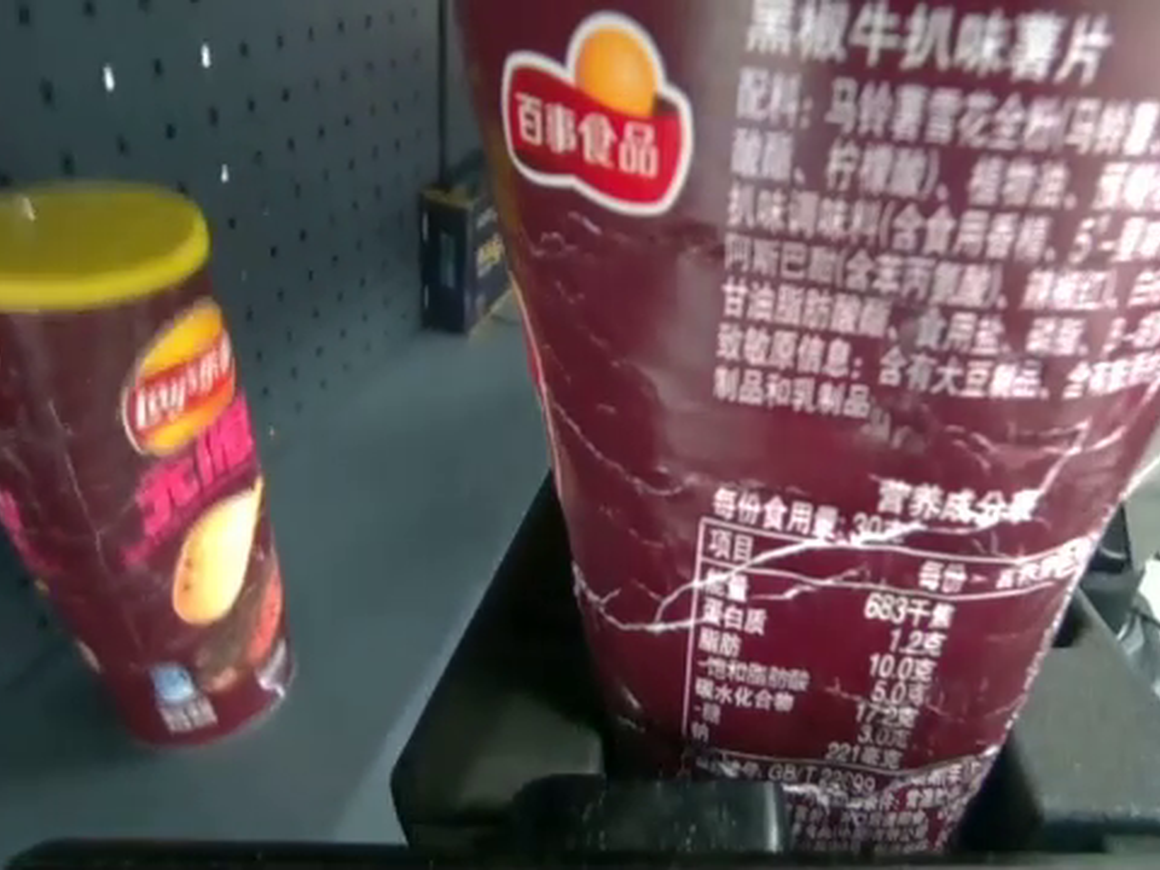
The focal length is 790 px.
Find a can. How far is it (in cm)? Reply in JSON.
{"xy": [71, 305], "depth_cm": 20.0}
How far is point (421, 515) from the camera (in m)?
0.439
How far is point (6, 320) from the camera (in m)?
0.195
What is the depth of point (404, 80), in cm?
47.4
